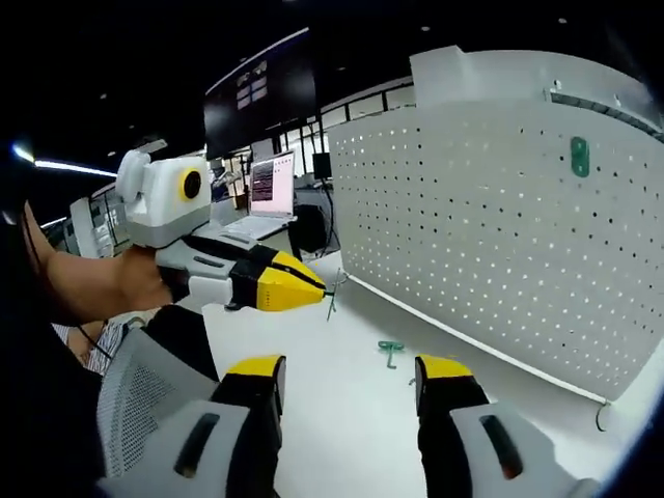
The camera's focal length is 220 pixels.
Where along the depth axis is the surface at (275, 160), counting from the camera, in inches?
The surface at (275, 160) sits about 29.7 in away.
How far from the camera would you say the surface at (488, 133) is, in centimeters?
About 19.7 cm from the camera.
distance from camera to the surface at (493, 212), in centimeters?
Maybe 23.2 cm.
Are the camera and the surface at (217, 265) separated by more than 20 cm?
no
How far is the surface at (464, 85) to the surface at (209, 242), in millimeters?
approx 2923 mm
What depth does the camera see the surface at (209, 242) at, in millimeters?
That's 161 mm.
